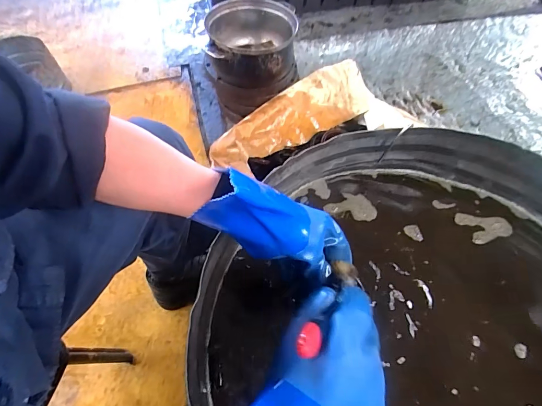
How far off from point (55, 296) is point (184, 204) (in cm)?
19.7

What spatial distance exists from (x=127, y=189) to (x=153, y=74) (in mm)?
982

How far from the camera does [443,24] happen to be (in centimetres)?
118.9

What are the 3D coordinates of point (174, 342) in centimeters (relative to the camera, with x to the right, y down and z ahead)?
(-21.0, 30.2, 74.1)

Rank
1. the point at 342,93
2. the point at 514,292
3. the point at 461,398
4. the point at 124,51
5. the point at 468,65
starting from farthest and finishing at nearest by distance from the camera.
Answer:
the point at 124,51 → the point at 468,65 → the point at 342,93 → the point at 514,292 → the point at 461,398

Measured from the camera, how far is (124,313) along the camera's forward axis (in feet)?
2.57

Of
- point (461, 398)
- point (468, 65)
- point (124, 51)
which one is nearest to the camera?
point (461, 398)

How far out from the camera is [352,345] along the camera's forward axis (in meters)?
0.29

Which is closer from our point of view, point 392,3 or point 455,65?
point 455,65

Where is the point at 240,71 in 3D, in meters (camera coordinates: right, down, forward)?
(-0.075, -0.324, 0.838)

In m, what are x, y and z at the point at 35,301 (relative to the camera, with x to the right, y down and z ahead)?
(-0.268, 0.113, 0.388)

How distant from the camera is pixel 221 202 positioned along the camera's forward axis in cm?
34.5

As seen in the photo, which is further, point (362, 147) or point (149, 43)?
point (149, 43)

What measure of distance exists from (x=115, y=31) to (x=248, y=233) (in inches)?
51.55

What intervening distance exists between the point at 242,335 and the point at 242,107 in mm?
680

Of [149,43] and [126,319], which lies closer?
[126,319]

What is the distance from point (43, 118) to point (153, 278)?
0.49m

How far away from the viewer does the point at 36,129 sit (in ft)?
0.89

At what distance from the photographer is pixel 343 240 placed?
1.408ft

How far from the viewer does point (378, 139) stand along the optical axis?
0.52 meters

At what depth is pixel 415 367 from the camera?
17.24 inches

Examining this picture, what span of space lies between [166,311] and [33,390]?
47.9 centimetres

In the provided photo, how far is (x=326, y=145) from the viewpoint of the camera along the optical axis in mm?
503
